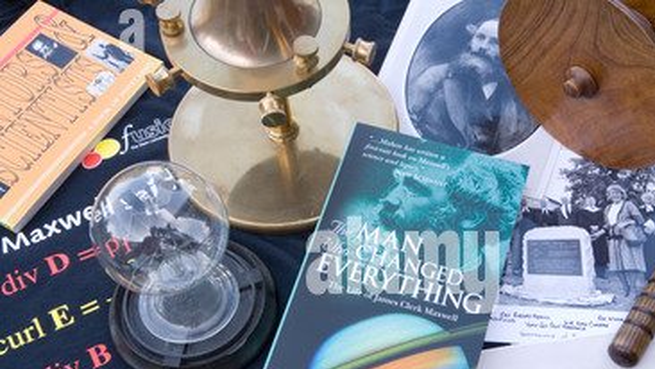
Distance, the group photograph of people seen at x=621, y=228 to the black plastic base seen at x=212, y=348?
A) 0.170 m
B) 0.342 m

B) 0.342 m

